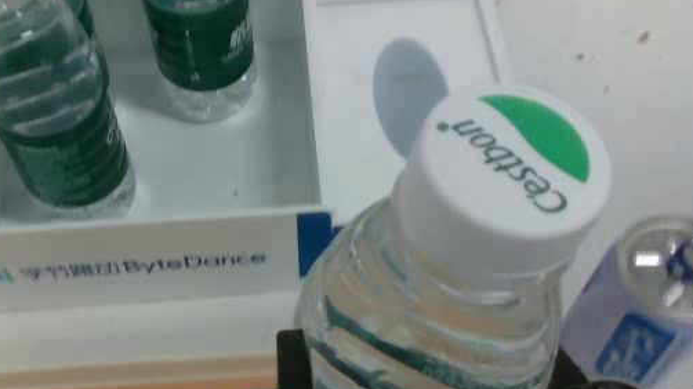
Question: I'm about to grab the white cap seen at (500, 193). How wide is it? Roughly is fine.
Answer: 3 cm

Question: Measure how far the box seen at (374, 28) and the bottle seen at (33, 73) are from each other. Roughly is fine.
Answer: 19 cm

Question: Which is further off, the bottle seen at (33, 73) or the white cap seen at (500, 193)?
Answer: the bottle

